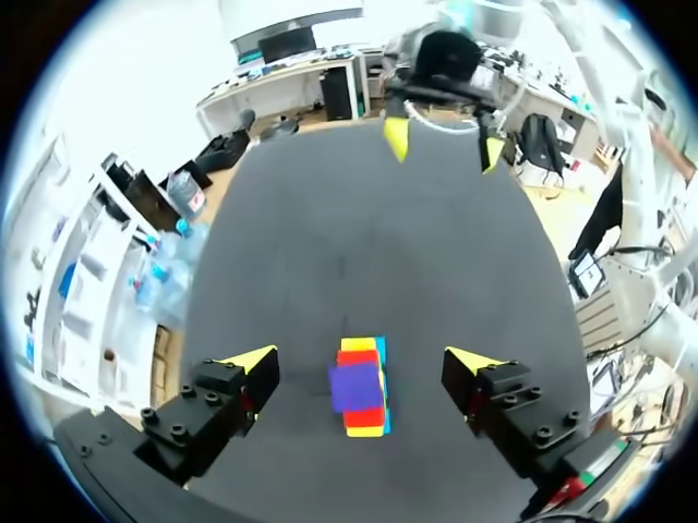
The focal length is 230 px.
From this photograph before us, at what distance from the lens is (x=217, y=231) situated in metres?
0.418

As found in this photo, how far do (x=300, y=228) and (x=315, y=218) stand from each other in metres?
0.032

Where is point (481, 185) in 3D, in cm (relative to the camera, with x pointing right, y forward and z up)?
(24.7, 39.9, 16.4)

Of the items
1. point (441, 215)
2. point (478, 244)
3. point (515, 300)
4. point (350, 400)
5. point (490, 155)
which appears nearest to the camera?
point (350, 400)

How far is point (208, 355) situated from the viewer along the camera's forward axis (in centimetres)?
29.1

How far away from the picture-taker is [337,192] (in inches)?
16.66

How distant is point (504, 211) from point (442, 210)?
129 millimetres

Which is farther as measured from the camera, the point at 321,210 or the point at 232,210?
the point at 232,210

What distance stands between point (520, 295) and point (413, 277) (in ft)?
0.569

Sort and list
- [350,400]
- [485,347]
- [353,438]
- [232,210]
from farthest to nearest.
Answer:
1. [232,210]
2. [485,347]
3. [353,438]
4. [350,400]

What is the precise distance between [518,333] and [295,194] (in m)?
0.465

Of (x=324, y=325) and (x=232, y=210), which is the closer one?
(x=324, y=325)

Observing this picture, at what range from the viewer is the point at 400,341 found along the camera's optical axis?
0.280m

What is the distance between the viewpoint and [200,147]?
1873 millimetres

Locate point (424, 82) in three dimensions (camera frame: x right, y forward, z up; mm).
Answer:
(73, 189, 208)

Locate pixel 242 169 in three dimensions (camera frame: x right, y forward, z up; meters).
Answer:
(-0.315, 0.522, 0.262)

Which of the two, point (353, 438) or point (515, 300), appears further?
point (515, 300)

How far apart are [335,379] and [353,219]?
28.0 cm

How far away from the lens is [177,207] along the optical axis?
56.75 inches

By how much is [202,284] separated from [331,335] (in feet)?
0.887

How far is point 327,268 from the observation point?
343mm

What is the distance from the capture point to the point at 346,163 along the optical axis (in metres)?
0.466

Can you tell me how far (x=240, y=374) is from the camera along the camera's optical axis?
0.232 ft
